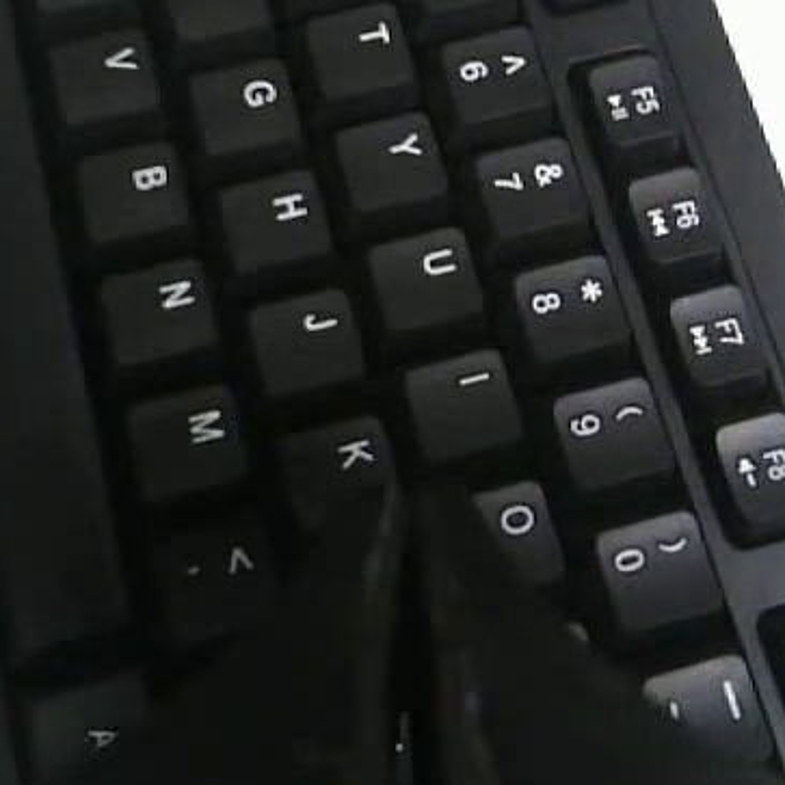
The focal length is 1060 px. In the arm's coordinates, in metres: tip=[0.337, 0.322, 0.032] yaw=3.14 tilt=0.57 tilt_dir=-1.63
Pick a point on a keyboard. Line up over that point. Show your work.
Keyboard: pixel (245, 128)
Spot straight below the gripper: (395, 608)
Gap right in the image ≈ -0.024 m
Gap up in the image ≈ 0.069 m
Image right, in the arm's axes = (cos(yaw), sin(yaw)) = (cos(3.14), sin(3.14)) = (-1.000, 0.002)
Image up, in the arm's axes = (-sin(yaw), cos(yaw)) = (-0.002, -1.000)
Move = gap right × image right + gap up × image up = -0.024 × (-1.000, 0.002) + 0.069 × (-0.002, -1.000) = (0.024, -0.069) m
Goal = tip + move = (0.337, 0.322) + (0.024, -0.069) = (0.361, 0.253) m
Length of the move = √(0.024² + (-0.069)²) = 0.073 m
Lined up to begin with (within 0.02 m)? 0.073 ≥ 0.02, so no
